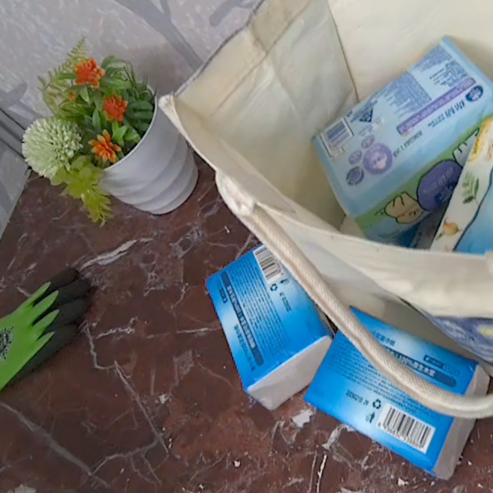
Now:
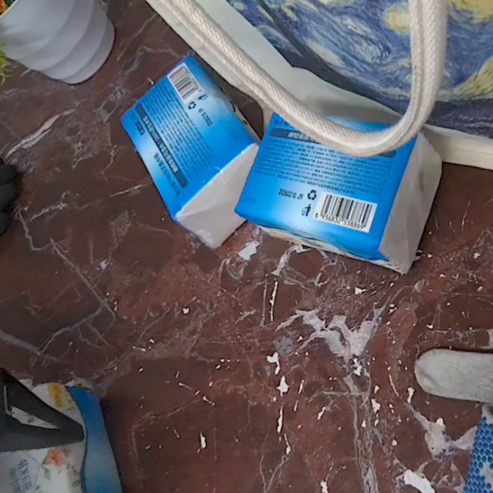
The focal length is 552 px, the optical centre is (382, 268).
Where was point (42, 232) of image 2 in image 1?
[107, 352]
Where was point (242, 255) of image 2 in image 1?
[296, 421]
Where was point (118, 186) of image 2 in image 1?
[185, 324]
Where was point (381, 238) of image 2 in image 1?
[436, 459]
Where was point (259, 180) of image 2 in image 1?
[329, 375]
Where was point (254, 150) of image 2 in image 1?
[327, 342]
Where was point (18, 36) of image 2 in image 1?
[121, 181]
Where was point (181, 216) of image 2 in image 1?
[252, 386]
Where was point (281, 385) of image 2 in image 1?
out of view
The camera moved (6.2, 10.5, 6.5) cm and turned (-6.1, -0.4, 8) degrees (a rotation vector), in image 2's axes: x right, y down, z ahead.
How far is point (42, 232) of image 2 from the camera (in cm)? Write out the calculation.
Same point in image 1: (107, 352)
Lens distortion: small, but non-square pixels can throw off triangulation
Depth ≈ 61.0 cm
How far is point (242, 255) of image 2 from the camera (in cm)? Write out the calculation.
Same point in image 1: (296, 421)
Lens distortion: small, but non-square pixels can throw off triangulation
Depth ≈ 50.3 cm
